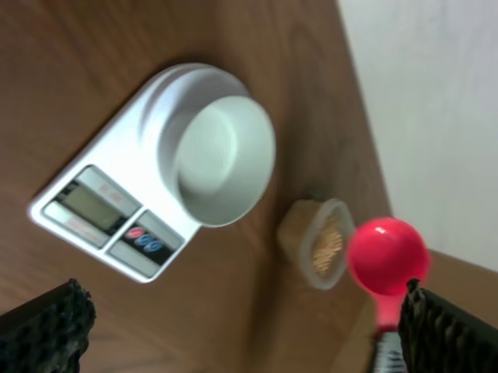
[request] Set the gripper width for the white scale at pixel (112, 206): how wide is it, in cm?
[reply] 12.6 centimetres.
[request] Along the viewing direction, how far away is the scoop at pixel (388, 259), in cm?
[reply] 27.9 centimetres.
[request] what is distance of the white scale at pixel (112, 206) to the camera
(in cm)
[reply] 30.2 centimetres.
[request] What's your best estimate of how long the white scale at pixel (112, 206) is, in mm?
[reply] 203 millimetres.
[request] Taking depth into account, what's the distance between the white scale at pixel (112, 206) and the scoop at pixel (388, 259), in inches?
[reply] 9.6 inches.
